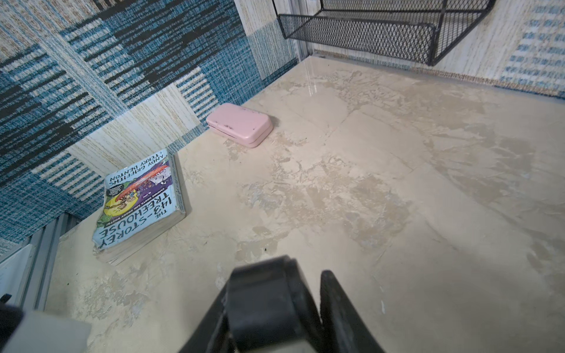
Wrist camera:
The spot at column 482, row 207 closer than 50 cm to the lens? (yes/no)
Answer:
yes
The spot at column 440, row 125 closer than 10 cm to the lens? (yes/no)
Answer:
no
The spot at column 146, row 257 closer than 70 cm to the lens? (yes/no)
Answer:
yes
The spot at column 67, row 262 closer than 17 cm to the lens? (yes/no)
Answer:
no
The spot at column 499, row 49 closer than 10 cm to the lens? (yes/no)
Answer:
no
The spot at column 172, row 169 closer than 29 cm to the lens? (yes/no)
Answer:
no
